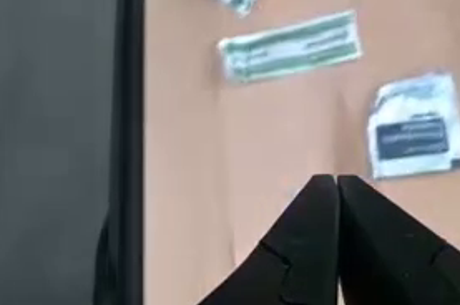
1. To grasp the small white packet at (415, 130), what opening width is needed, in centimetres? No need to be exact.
Maybe 5cm.
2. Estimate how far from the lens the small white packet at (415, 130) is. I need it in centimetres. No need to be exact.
Roughly 29cm from the viewpoint.
